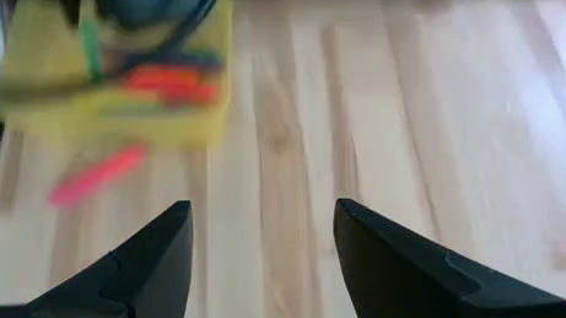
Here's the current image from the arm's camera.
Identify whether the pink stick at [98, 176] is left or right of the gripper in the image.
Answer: left
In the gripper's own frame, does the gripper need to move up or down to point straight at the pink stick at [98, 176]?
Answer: down
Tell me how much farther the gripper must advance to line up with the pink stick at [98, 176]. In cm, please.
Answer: around 22.5 centimeters
